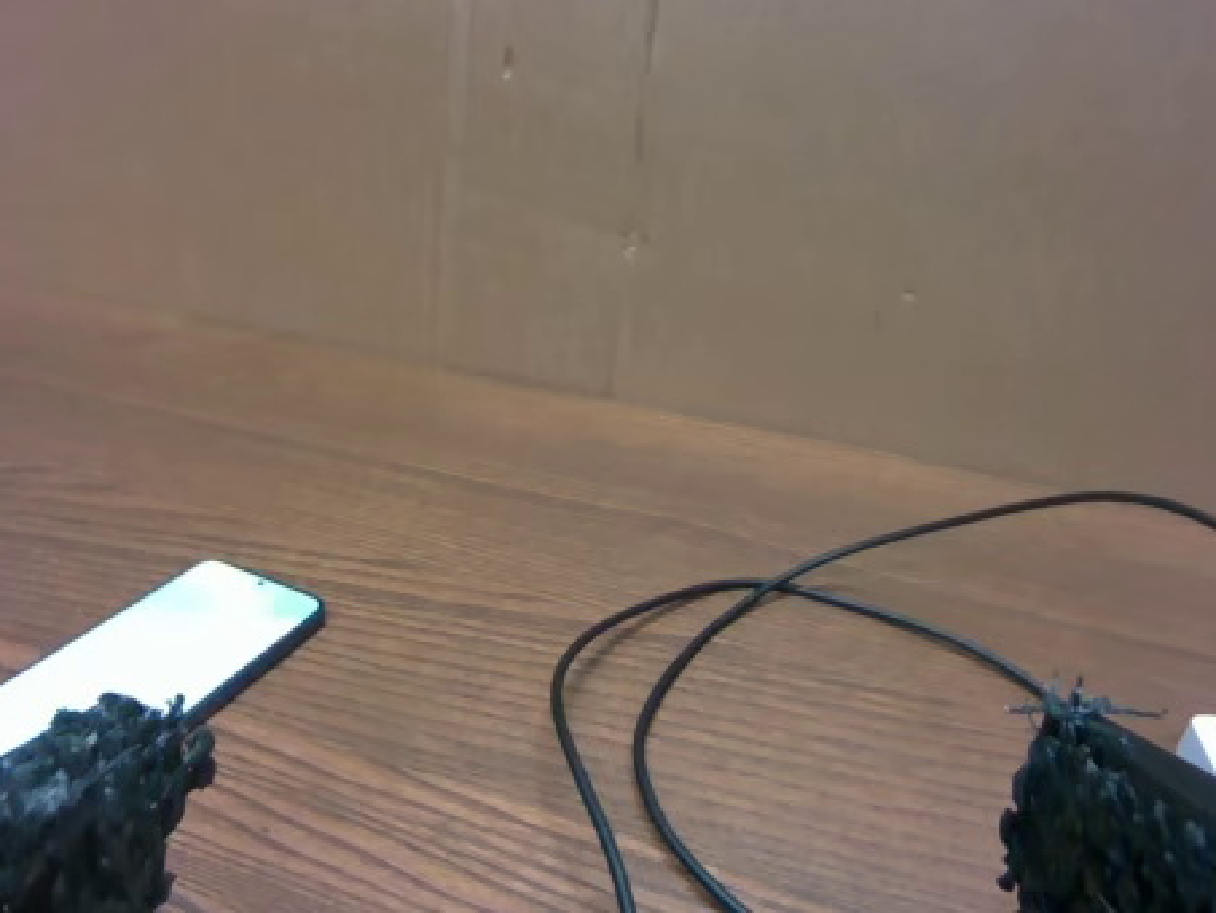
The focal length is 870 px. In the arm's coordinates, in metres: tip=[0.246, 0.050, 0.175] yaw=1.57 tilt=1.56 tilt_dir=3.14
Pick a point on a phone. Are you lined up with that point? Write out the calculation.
Phone: at (208, 632)
Where the gripper would land if it went straight down: below the image
Gap right in the image ≈ -0.156 m
Gap up in the image ≈ 0.226 m
Image right, in the arm's axes = (cos(yaw), sin(yaw)) = (cos(1.57), sin(1.57)) = (0.001, 1.000)
Image up, in the arm's axes = (-sin(yaw), cos(yaw)) = (-1.000, 0.001)
Move = gap right × image right + gap up × image up = -0.156 × (0.001, 1.000) + 0.226 × (-1.000, 0.001) = (-0.226, -0.156) m
New position = tip + move = (0.246, 0.050) + (-0.226, -0.156) = (0.020, -0.106) m
Length of the move = √((-0.226)² + (-0.156)²) = 0.275 m
Lined up (within 0.02 m)? 0.275 ≥ 0.02, so no
